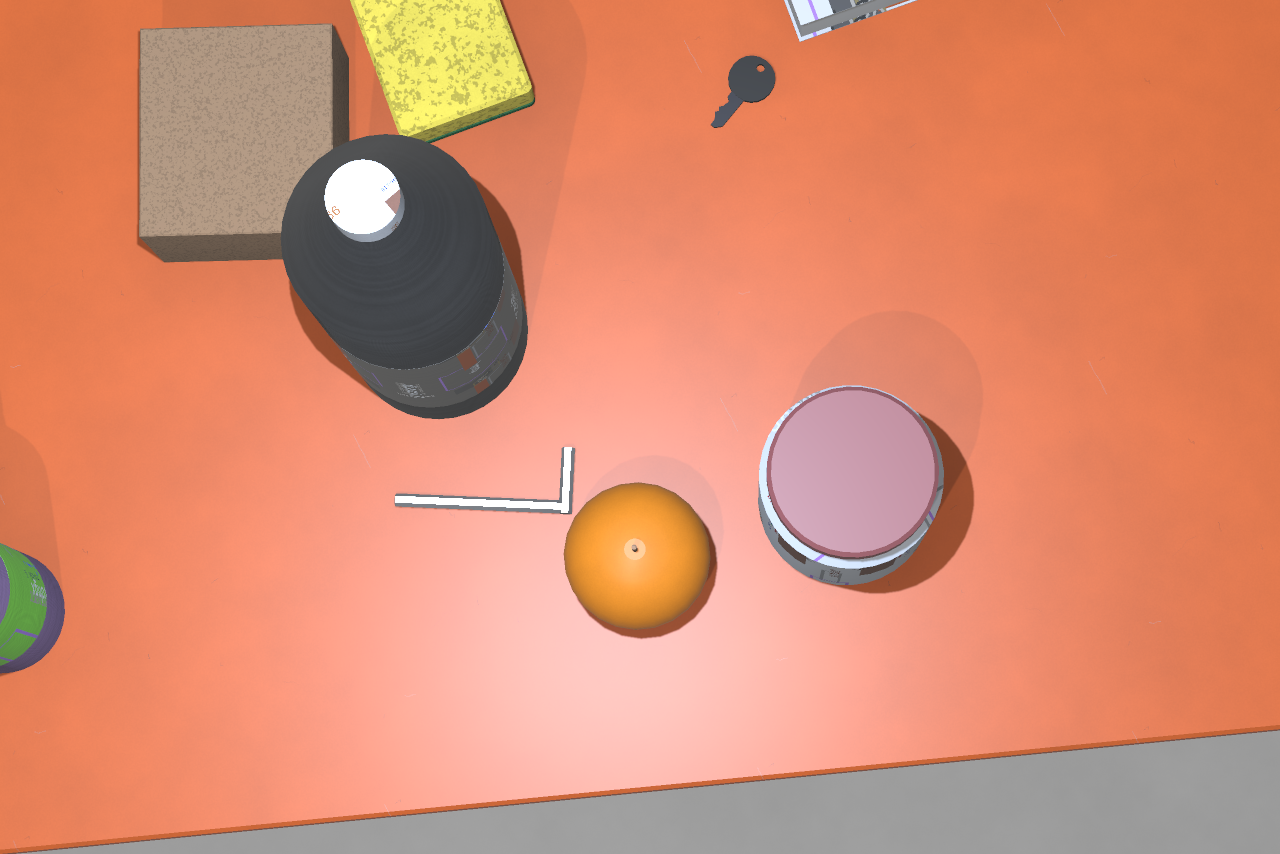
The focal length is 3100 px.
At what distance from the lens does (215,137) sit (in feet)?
4.859

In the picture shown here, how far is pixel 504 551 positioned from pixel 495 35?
9.94 inches

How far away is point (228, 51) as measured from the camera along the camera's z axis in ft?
4.878

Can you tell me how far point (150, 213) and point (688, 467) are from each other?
287 millimetres

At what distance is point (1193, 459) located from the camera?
151.0 cm

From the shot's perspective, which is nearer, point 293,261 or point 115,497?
point 293,261

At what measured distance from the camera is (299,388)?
1529mm

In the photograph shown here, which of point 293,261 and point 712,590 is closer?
point 293,261

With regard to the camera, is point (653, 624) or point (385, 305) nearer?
point (385, 305)

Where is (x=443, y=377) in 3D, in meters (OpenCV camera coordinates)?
(-0.089, -0.022, 1.408)

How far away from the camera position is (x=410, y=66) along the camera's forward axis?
1.518 m

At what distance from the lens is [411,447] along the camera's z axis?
1.523 meters

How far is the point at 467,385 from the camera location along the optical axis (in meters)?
1.452

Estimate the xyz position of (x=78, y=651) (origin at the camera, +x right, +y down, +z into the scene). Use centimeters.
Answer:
(-27.4, 11.0, 151.5)

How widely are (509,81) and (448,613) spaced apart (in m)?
0.261

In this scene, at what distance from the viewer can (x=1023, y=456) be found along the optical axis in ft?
4.963

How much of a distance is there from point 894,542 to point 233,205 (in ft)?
1.163
